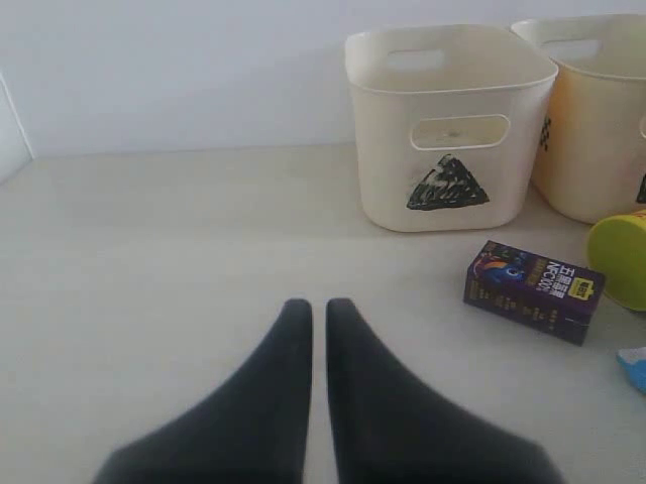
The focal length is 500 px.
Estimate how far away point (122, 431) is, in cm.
32.4
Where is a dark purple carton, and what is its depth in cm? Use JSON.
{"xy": [548, 294], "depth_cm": 35.2}
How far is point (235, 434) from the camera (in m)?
0.061
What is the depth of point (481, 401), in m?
0.321
